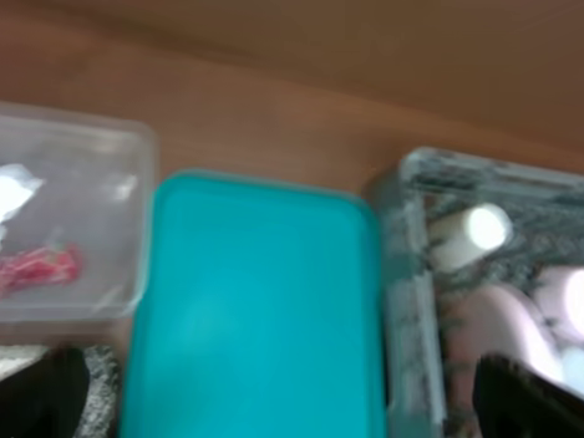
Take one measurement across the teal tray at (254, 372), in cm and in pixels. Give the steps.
Physical span ≈ 30.5 cm
Edge pixels: (138, 310), (380, 310)
Apparent span = 380 − 138 = 242 px
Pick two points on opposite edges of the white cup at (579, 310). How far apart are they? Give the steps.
Physical span ≈ 10.7 cm
Edge pixels: (579, 266), (579, 342)
Apparent span = 342 − 266 = 76 px
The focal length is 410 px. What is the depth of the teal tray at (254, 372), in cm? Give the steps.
Distance = focal length × physical span / apparent span = 410 × 30.5 / 242 = 51.7 cm
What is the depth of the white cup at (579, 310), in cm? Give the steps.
Distance = focal length × physical span / apparent span = 410 × 10.7 / 76 = 57.7 cm
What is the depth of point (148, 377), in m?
0.44
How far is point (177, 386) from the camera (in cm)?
44.3
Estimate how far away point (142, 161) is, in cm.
49.6
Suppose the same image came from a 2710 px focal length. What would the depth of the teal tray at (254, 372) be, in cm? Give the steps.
Distance = focal length × physical span / apparent span = 2710 × 30.5 / 242 = 341.5 cm
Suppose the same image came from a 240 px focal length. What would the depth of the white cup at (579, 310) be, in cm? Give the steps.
Distance = focal length × physical span / apparent span = 240 × 10.7 / 76 = 33.8 cm
